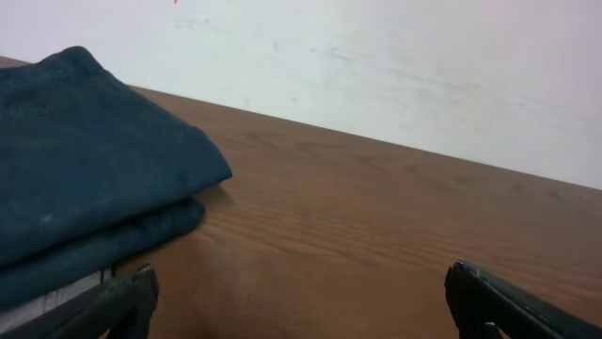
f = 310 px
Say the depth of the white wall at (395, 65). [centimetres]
56.7 centimetres.
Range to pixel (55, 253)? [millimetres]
207 millimetres.
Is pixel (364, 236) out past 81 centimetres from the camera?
No.
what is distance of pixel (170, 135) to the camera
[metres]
0.298 metres.
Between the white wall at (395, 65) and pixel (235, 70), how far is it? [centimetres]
29.7 centimetres.
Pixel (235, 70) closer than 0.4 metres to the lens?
No.
